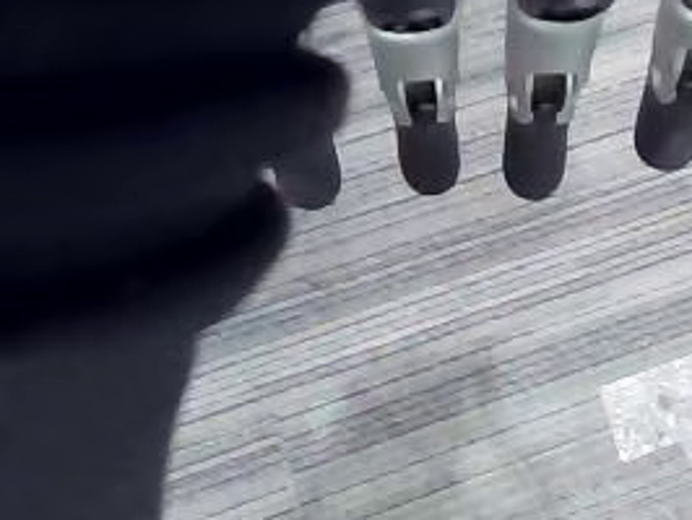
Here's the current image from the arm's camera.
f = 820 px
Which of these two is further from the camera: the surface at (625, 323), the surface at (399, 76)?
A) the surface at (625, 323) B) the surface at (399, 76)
A
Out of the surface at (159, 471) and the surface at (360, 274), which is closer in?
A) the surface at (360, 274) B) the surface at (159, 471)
B
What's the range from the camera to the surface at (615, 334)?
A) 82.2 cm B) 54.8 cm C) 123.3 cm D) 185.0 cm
B
